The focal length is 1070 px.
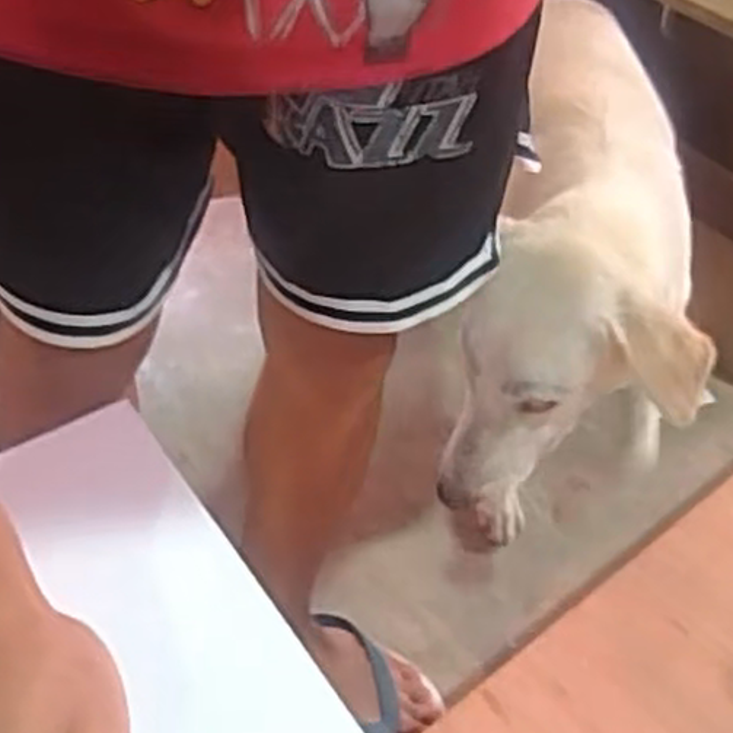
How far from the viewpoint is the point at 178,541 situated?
421mm

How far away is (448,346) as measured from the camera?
142.1cm

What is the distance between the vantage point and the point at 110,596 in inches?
15.74

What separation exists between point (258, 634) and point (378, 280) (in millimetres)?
328

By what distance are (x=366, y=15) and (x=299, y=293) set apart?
0.726ft

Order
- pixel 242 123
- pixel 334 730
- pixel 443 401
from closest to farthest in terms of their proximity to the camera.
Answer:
pixel 334 730
pixel 242 123
pixel 443 401

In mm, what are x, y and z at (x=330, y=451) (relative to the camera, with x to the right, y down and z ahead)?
(-26, 62, 810)

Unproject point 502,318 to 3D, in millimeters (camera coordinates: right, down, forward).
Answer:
(93, -33, 727)

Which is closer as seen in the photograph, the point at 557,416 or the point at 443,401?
the point at 557,416

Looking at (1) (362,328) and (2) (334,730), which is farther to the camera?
(1) (362,328)

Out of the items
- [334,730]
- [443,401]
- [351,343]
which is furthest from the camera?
[443,401]

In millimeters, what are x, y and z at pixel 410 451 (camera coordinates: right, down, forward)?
(54, 100, 1293)

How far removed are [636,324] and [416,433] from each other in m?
0.62

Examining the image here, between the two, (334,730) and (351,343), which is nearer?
(334,730)

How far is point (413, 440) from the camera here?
129.9 cm

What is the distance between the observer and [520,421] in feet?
2.45

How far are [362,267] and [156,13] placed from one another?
207mm

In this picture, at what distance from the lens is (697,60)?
182.2 centimetres

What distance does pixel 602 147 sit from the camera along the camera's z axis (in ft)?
2.92

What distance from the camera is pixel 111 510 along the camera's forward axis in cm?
42.5

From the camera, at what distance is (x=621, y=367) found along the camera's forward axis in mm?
714

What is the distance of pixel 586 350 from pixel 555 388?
35 millimetres

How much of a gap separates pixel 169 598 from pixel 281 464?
42.2 centimetres
